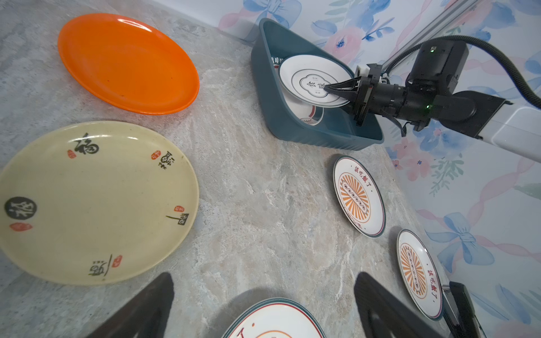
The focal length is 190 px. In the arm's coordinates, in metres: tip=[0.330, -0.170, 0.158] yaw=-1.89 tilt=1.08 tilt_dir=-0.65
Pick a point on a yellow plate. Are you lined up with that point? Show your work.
Yellow plate: pixel (100, 189)
Going straight down, the gripper lands at: (192, 287)
Error right in the picture ≈ -0.107 m
Error up in the picture ≈ 0.082 m
Picture right, in the arm's axes = (cos(yaw), sin(yaw)) = (cos(-1.89), sin(-1.89)) = (-0.314, -0.949)
Picture up, in the arm's axes = (-sin(yaw), cos(yaw)) = (0.949, -0.314)
Move = error right × picture right + error up × picture up = -0.107 × (-0.314, -0.949) + 0.082 × (0.949, -0.314) = (0.111, 0.076) m
New position = tip + move = (0.330, -0.170) + (0.111, 0.076) = (0.441, -0.094) m
Distance to move = √(0.111² + 0.076²) = 0.135 m
Lined up (within 0.02 m)? 0.135 ≥ 0.02, so no
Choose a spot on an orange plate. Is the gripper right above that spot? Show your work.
Orange plate: pixel (121, 58)
Going straight down, the gripper lands at: (192, 287)
Error right in the picture ≈ -0.143 m
Error up in the picture ≈ 0.255 m
Picture right, in the arm's axes = (cos(yaw), sin(yaw)) = (cos(-1.89), sin(-1.89)) = (-0.314, -0.949)
Picture up, in the arm's axes = (-sin(yaw), cos(yaw)) = (0.949, -0.314)
Move = error right × picture right + error up × picture up = -0.143 × (-0.314, -0.949) + 0.255 × (0.949, -0.314) = (0.287, 0.056) m
New position = tip + move = (0.330, -0.170) + (0.287, 0.056) = (0.617, -0.114) m
Distance to move = √(0.287² + 0.056²) = 0.292 m
Lined up (within 0.02 m)? 0.292 ≥ 0.02, so no
